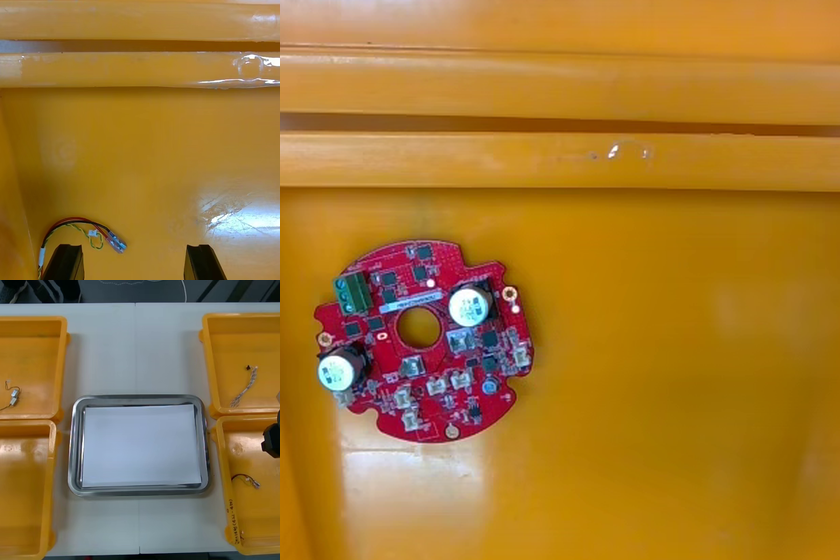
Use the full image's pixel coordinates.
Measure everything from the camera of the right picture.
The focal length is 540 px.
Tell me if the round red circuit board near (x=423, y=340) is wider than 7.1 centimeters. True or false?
true
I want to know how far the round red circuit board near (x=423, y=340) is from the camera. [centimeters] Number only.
23.4
